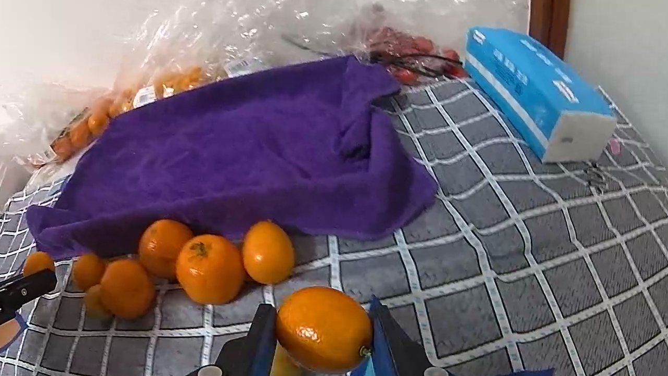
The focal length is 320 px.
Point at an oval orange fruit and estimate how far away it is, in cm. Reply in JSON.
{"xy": [323, 328], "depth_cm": 10.0}
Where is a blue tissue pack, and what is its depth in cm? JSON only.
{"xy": [564, 119], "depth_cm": 17.7}
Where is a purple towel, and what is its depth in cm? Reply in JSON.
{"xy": [295, 147], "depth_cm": 27.4}
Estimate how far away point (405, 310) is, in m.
0.169
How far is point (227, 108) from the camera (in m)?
0.344
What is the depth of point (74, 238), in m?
0.225
